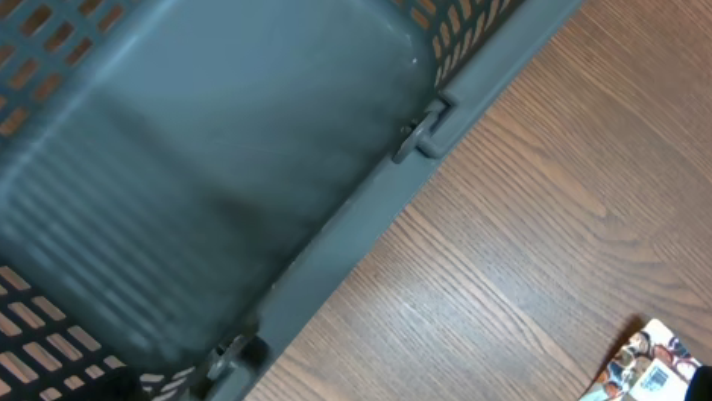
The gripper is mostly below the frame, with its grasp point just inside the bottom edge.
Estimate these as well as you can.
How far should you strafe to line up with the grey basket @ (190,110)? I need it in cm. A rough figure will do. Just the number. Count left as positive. +16
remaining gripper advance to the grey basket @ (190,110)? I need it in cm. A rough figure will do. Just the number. 33
